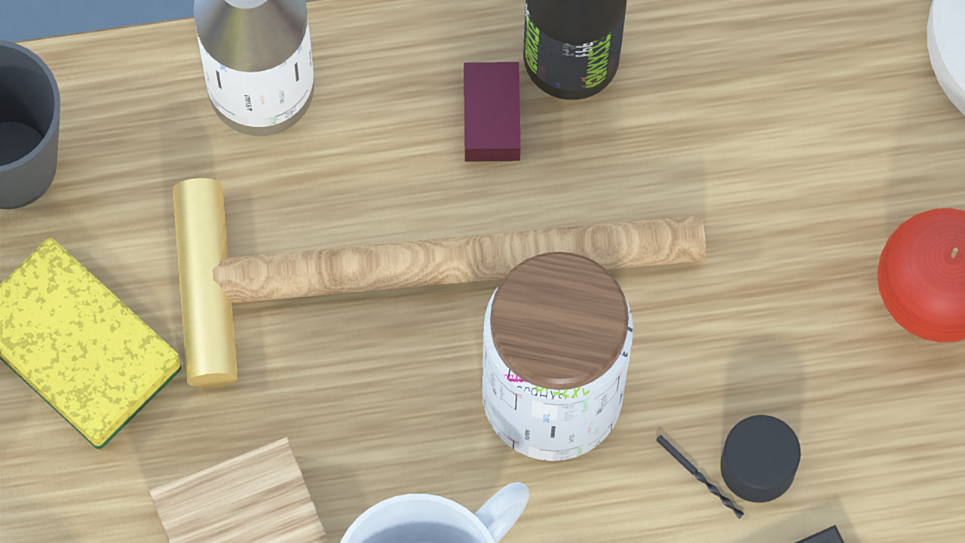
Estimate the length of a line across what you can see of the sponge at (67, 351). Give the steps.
Physical size ≈ 6.6 cm
Edge pixels: (33, 388), (117, 299)
Size in pixels = √((117 − 33)² + (388 − 299)²) = 122 px
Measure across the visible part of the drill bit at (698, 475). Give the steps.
Physical size ≈ 6.1 cm
Edge pixels: (658, 437), (741, 516)
Size in pixels = √((741 − 658)² + (516 − 437)²) = 115 px
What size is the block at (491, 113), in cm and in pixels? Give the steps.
Physical size ≈ 5.4 cm
Edge pixels: (491, 62), (492, 160)
Size in pixels = √((492 − 491)² + (160 − 62)²) = 98 px
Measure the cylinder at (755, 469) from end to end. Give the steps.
Physical size ≈ 4.7 cm
Edge pixels: (746, 500), (773, 417)
Size in pixels = √((773 − 746)² + (500 − 417)²) = 87 px
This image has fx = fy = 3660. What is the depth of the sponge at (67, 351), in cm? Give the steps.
Distance = focal length × physical size ÷ size in pixels = 3660 × 6.6 ÷ 122 = 198.0 cm
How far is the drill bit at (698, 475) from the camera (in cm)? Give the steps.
Distance = focal length × physical size ÷ size in pixels = 3660 × 6.1 ÷ 115 = 194.1 cm
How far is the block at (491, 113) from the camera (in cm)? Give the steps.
Distance = focal length × physical size ÷ size in pixels = 3660 × 5.4 ÷ 98 = 201.7 cm
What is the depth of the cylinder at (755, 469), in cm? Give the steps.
Distance = focal length × physical size ÷ size in pixels = 3660 × 4.7 ÷ 87 = 197.7 cm
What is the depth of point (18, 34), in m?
2.681
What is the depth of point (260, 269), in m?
1.959
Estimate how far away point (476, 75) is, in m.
1.999
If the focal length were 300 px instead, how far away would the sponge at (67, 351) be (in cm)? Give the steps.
Distance = focal length × physical size ÷ size in pixels = 300 × 6.6 ÷ 122 = 16.2 cm
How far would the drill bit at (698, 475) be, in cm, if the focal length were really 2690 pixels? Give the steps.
Distance = focal length × physical size ÷ size in pixels = 2690 × 6.1 ÷ 115 = 142.7 cm
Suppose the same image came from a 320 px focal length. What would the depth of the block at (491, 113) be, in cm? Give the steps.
Distance = focal length × physical size ÷ size in pixels = 320 × 5.4 ÷ 98 = 17.6 cm
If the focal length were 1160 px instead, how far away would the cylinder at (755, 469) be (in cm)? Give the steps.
Distance = focal length × physical size ÷ size in pixels = 1160 × 4.7 ÷ 87 = 62.7 cm
